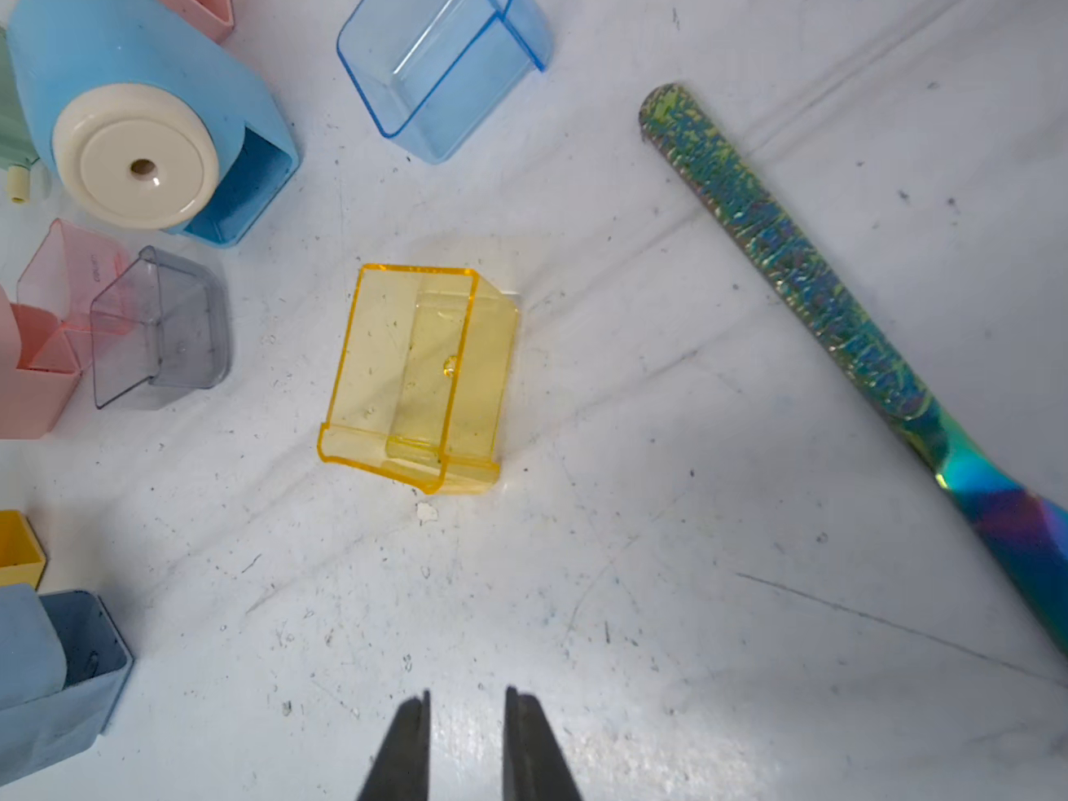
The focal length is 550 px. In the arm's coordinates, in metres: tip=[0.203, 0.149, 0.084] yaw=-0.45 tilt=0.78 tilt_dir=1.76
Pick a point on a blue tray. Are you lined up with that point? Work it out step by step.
Blue tray: at (444, 36)
Spot straight below the gripper: (600, 636)
Offset right in the picture: about -0.051 m
Offset up in the picture: about 0.193 m
Picture right, in the arm's axes = (cos(yaw), sin(yaw)) = (cos(-0.45), sin(-0.45)) = (0.900, -0.435)
Picture up, in the arm's axes = (-sin(yaw), cos(yaw)) = (0.435, 0.900)
Move = offset right * picture right + offset up * picture up = -0.051 * (0.900, -0.435) + 0.193 * (0.435, 0.900) = (0.038, 0.196) m
Goal = tip + move = (0.203, 0.149) + (0.038, 0.196) = (0.241, 0.345) m
Distance to move = sqrt(0.038^2 + 0.196^2) = 0.200 m
Lined up (within 0.02 m)? 0.200 >= 0.02, so no
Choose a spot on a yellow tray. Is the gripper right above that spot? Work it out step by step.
Yellow tray: at (418, 372)
Spot straight below the gripper: (600, 636)
Offset right in the picture: about -0.063 m
Offset up in the picture: about 0.077 m
Picture right, in the arm's axes = (cos(yaw), sin(yaw)) = (cos(-0.45), sin(-0.45)) = (0.900, -0.435)
Picture up, in the arm's axes = (-sin(yaw), cos(yaw)) = (0.435, 0.900)
Move = offset right * picture right + offset up * picture up = -0.063 * (0.900, -0.435) + 0.077 * (0.435, 0.900) = (-0.023, 0.097) m
Goal = tip + move = (0.203, 0.149) + (-0.023, 0.097) = (0.180, 0.246) m
Distance to move = sqrt((-0.023)^2 + 0.097^2) = 0.100 m
Lined up (within 0.02 m)? 0.100 >= 0.02, so no
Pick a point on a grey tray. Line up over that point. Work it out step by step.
Grey tray: at (159, 330)
Spot straight below the gripper: (600, 636)
Offset right in the picture: about -0.168 m
Offset up in the picture: about 0.098 m
Picture right, in the arm's axes = (cos(yaw), sin(yaw)) = (cos(-0.45), sin(-0.45)) = (0.900, -0.435)
Picture up, in the arm's axes = (-sin(yaw), cos(yaw)) = (0.435, 0.900)
Move = offset right * picture right + offset up * picture up = -0.168 * (0.900, -0.435) + 0.098 * (0.435, 0.900) = (-0.109, 0.161) m
Goal = tip + move = (0.203, 0.149) + (-0.109, 0.161) = (0.094, 0.310) m
Distance to move = sqrt((-0.109)^2 + 0.161^2) = 0.194 m
Lined up before moving (within 0.02 m)? 0.194 >= 0.02, so no
